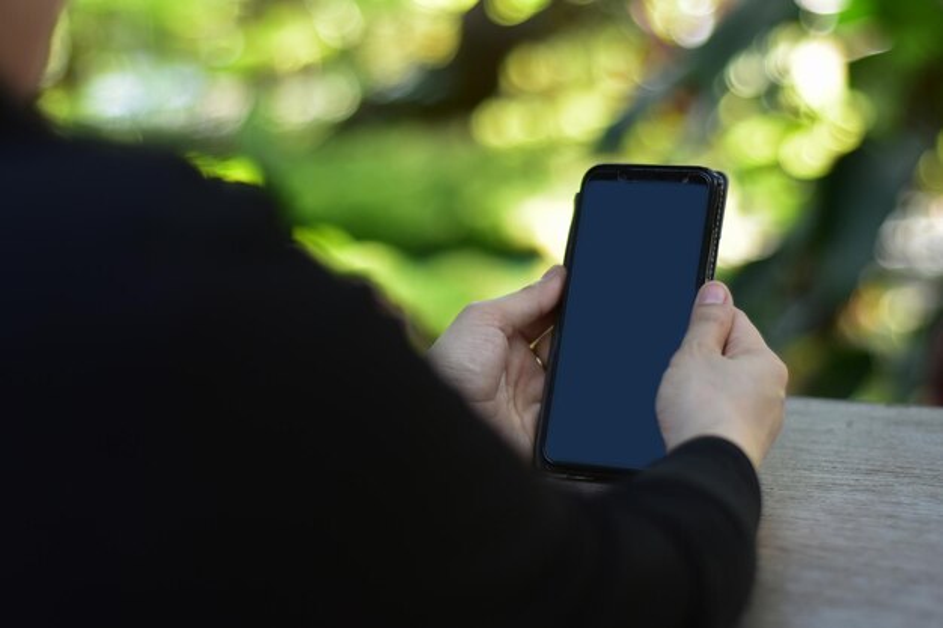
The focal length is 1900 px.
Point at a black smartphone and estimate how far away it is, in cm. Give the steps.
Location: (625, 312)
Edge pixels: (577, 478), (665, 167)
Size in the image = √((665 − 577)² + (478 − 167)²) = 323 px
Actual size ≈ 15.2 cm
Depth = focal length × actual size ÷ size in the image = 1900 × 15.2 ÷ 323 = 89.4 cm
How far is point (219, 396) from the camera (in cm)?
60.0
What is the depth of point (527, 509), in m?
0.625
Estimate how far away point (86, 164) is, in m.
0.606
